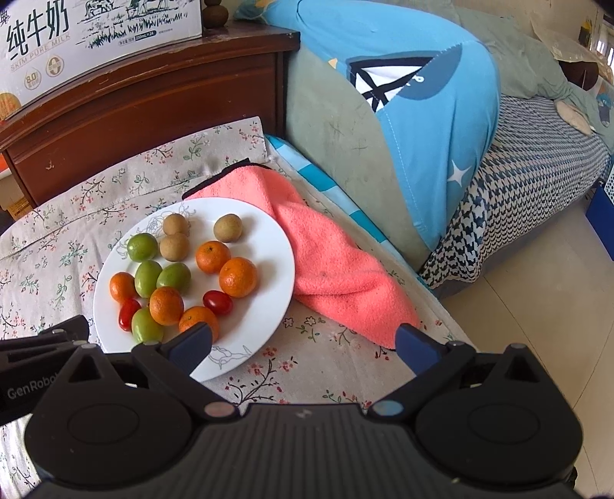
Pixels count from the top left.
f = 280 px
depth from camera for the coral-pink towel at (338, 269) Answer: roughly 24.9 centimeters
depth from camera for the blue pillow at (422, 96) Answer: roughly 19.5 centimeters
depth from camera for the spot at pixel (540, 186) Answer: roughly 41.1 centimeters
